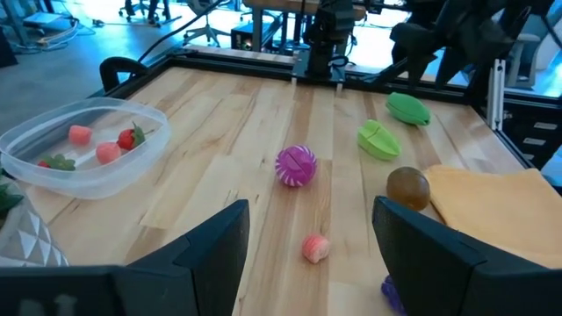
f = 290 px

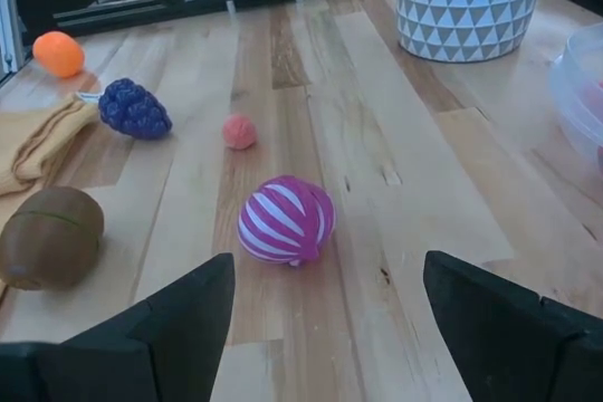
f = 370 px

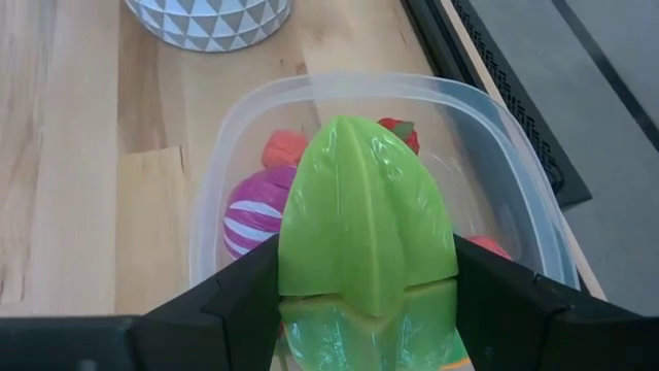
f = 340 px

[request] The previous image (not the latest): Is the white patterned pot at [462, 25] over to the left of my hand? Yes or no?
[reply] No.
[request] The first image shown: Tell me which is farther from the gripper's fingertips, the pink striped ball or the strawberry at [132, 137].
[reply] The strawberry.
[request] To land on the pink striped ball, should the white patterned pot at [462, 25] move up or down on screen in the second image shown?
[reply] Down.
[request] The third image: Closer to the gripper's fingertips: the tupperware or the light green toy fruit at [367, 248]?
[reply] The light green toy fruit.
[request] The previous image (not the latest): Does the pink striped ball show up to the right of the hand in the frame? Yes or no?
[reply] No.
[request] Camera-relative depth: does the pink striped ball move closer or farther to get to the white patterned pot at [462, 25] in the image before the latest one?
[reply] Farther.
